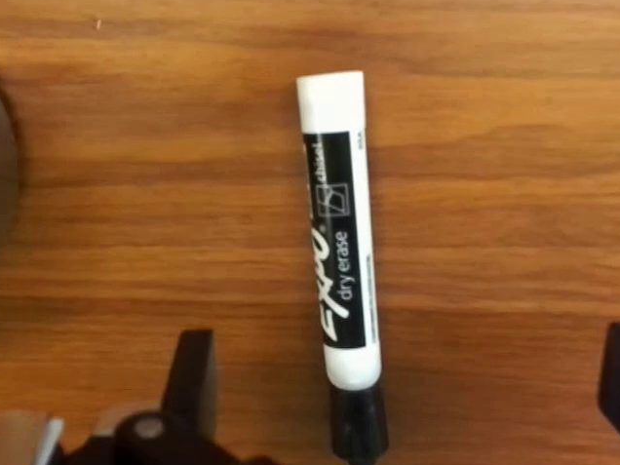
**I want to know how far the slim white plastic marker at pixel (345, 253) is from the camera.
a) 6 in
b) 9 in
c) 13 in
d) 4 in**
b)

**How far back from the lens is the black cap at pixel (359, 424)?
a) 26 in
b) 16 in
c) 6 in
d) 9 in**
d)

**I'd like the distance from the camera to the spot at pixel (66, 32).
a) 4 in
b) 9 in
c) 2 in
d) 1 in**
b)

**Say the depth of the spot at pixel (151, 145).
a) 14 in
b) 9 in
c) 6 in**
b)

**What's the distance from my viewpoint to the spot at pixel (341, 174)?
a) 15 in
b) 8 in**
b)

**What's the camera depth reading for the spot at pixel (55, 203)?
a) 52 in
b) 9 in
c) 16 in
d) 29 in**
b)

**Find the distance between the slim white plastic marker at pixel (345, 253) and the spot at pixel (151, 145).
a) 11 in
b) 3 in
c) 5 in
d) 21 in**
b)

**What is the depth value of the spot at pixel (63, 230)?
a) 9 in
b) 18 in
c) 3 in
d) 5 in**
a)

